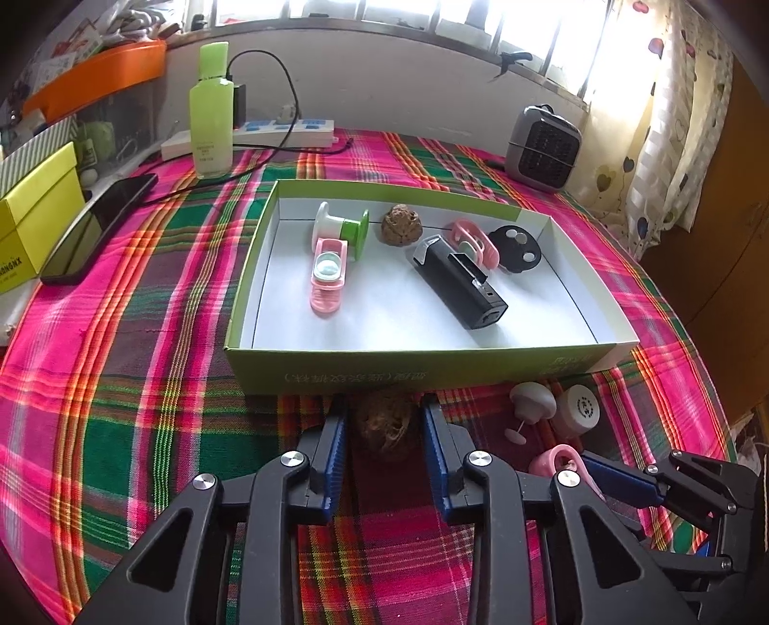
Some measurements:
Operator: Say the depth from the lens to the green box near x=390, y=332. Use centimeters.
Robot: Its depth is about 16.1cm.
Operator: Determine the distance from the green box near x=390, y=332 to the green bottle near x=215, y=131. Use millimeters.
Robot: Roughly 272mm in a straight line.
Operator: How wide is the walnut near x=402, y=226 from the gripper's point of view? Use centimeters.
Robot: Just about 2.7cm.
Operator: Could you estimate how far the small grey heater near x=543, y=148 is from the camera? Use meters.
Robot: Somewhere near 0.344m.
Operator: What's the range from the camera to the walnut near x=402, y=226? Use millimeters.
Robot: I'd estimate 193mm.
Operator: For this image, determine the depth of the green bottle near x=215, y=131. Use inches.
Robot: The depth is 8.5in.
